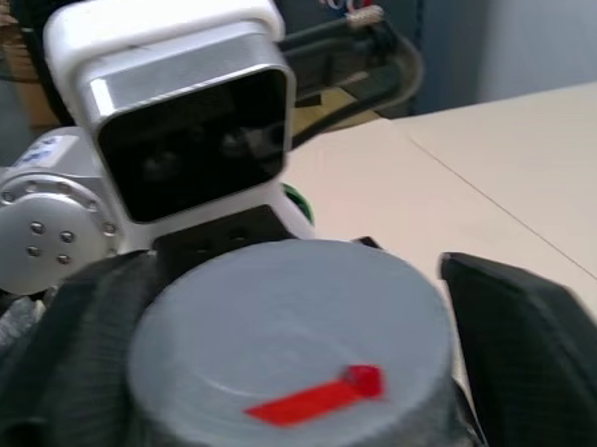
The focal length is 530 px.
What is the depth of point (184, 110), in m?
0.106
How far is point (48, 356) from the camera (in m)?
0.062
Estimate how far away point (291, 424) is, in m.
0.061
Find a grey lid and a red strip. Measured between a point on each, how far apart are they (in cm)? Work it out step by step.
Grey lid: at (266, 323), depth ≈ 7.5 cm
Red strip: at (361, 383), depth ≈ 6.5 cm
Difference in the image plane ≈ 1.3 cm
Depth difference = 7.5 - 6.5 = 1.0 cm
Straight-line distance = √(difference in the image plane² + depth difference²) = √(1.3² + 1.0²) = 1.6 cm
